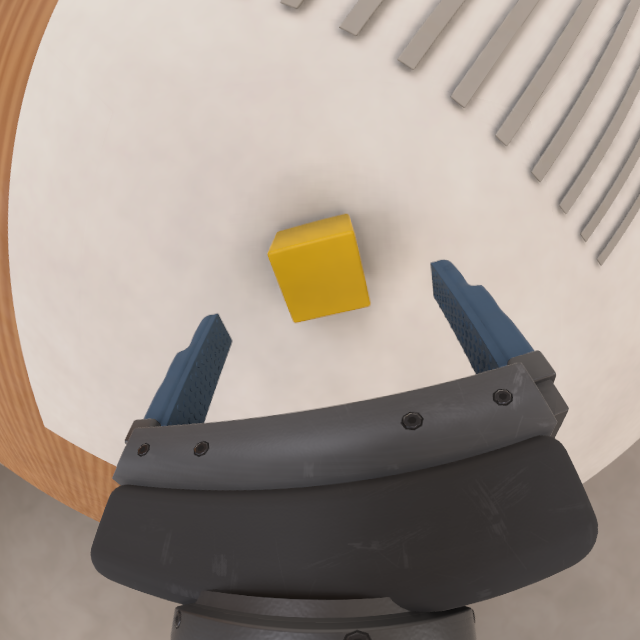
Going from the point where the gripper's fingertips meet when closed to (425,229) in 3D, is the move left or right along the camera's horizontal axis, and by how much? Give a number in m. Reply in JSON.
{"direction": "right", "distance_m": 0.070}

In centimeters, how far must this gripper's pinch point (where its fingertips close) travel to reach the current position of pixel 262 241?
7.8

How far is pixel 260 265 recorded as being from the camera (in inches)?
8.39

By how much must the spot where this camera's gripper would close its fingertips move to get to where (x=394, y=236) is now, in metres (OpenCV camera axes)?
(0.049, -0.049, 0.045)

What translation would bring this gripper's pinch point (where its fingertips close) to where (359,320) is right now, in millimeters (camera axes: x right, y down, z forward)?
(29, 9, 85)

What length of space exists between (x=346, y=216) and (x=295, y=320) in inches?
2.85

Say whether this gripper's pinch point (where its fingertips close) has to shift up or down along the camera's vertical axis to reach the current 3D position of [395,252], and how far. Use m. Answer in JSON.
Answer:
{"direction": "up", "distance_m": 0.039}

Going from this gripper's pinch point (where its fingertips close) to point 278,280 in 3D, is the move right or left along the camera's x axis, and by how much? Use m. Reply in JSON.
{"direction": "left", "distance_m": 0.026}

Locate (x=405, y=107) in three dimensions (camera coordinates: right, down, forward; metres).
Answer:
(0.052, -0.129, 0.150)

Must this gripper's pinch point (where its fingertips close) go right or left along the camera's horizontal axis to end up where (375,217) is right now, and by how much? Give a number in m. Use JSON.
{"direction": "right", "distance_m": 0.035}

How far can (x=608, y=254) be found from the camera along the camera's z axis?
0.189m

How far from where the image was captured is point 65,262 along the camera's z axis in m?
0.206

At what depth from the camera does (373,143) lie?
165 millimetres

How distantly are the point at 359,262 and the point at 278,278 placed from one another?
0.047 metres

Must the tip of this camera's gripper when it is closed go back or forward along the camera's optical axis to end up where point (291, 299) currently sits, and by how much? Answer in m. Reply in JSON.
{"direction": "forward", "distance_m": 0.028}

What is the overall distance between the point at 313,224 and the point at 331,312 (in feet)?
0.186

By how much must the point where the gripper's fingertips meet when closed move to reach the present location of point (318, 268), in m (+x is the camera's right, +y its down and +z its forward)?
(-0.003, -0.021, 0.016)

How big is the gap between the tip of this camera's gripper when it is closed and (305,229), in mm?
56

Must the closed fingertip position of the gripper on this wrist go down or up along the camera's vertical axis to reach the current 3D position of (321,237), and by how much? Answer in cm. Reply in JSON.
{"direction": "up", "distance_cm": 3.6}

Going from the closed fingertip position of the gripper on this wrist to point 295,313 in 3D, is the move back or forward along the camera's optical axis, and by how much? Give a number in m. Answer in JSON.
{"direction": "forward", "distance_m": 0.034}
